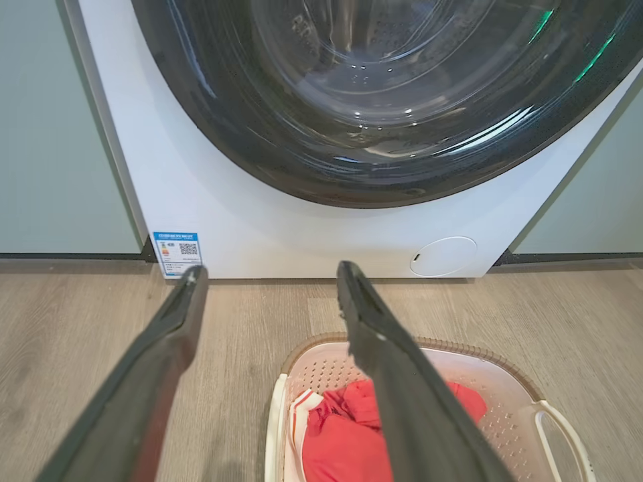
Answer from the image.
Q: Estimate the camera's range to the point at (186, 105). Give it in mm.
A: 309 mm
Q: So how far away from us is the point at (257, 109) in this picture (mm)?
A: 337 mm
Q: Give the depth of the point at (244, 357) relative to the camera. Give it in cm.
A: 51.4 cm
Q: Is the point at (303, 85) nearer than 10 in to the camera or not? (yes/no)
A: no
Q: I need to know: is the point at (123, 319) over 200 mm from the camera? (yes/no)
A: yes
